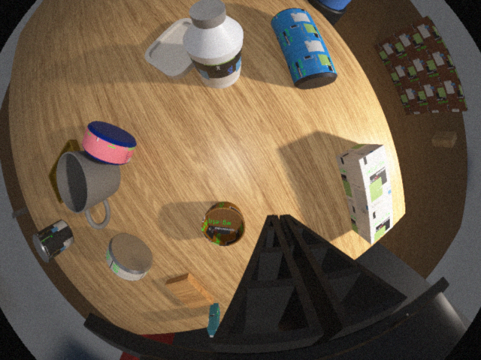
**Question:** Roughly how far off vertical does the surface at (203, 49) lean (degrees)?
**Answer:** 34°

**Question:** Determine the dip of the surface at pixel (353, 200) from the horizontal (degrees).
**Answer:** 90°

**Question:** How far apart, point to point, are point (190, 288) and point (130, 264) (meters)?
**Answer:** 0.129 metres

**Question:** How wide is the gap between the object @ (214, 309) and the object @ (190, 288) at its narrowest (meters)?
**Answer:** 0.011 metres

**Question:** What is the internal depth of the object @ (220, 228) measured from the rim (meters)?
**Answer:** 0.029 metres

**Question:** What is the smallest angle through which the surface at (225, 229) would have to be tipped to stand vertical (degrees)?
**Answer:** 89°

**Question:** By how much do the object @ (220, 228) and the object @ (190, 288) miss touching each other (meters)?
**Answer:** 0.113 metres

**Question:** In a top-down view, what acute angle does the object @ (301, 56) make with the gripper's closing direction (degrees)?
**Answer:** 76°

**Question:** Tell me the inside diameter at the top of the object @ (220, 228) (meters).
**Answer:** 0.058 metres

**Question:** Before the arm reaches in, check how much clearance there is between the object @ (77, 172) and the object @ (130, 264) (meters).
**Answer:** 0.021 metres

